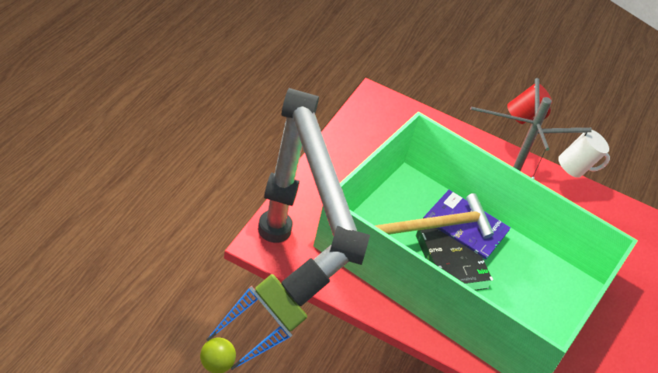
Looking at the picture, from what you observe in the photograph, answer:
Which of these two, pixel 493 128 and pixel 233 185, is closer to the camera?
pixel 233 185

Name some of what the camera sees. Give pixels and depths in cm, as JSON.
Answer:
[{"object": "mug", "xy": [584, 155], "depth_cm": 220.6}]

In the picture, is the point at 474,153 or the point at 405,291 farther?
the point at 474,153

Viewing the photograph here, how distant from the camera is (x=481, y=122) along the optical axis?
11.634 ft

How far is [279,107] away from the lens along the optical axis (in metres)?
3.413

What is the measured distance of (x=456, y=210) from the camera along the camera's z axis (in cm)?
219.1

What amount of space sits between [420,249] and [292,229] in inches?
12.14

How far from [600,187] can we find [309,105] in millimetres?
949

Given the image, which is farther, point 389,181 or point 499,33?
point 499,33

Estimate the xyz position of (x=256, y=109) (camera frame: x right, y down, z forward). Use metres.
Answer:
(-0.272, -0.287, 3.383)

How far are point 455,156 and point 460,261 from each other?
28.1 centimetres

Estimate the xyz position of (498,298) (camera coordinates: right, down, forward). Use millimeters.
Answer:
(391, 259, 2081)

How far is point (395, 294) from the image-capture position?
2016 millimetres

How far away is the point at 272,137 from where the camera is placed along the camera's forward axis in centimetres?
329.3

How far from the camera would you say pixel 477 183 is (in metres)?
2.232

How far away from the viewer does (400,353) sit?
2.733 m

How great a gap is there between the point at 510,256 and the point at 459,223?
0.162 meters

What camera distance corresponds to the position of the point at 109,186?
3.005 meters
